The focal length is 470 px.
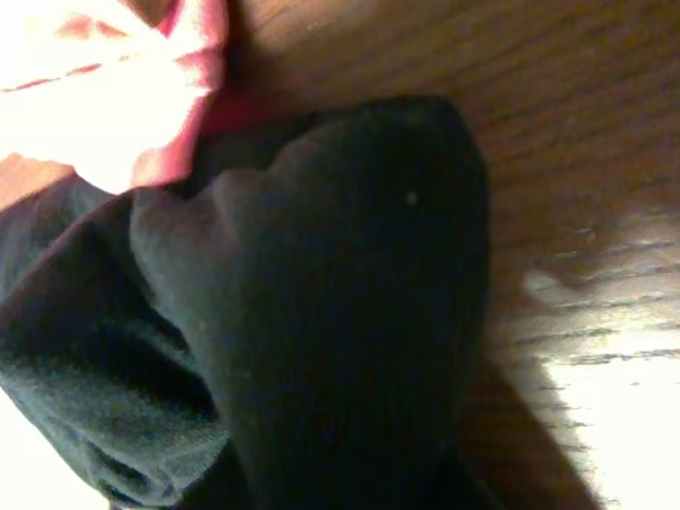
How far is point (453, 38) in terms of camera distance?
0.08m

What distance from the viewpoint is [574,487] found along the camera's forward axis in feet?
0.33

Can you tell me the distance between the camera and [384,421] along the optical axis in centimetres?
6.8

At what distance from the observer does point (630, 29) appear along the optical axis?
64mm

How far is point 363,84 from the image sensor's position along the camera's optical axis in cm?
8.6

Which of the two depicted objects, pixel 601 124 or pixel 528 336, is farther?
pixel 528 336

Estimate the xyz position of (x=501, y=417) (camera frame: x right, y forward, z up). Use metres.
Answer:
(0.036, 0.103, -0.036)

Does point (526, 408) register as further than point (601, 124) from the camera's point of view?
Yes

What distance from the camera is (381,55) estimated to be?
8.3cm

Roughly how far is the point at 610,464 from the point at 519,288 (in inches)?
1.70

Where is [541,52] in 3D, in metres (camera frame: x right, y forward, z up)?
(0.031, 0.070, 0.031)

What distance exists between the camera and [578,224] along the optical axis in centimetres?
7.8

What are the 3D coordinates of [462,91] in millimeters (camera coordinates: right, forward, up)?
(21, 78, 28)

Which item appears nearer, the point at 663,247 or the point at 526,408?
the point at 663,247

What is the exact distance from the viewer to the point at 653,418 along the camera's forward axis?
0.09 meters

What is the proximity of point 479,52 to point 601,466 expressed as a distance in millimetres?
86

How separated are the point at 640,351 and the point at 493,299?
0.03 meters

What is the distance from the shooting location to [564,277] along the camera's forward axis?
8.3 centimetres

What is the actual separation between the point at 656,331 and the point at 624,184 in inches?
1.07
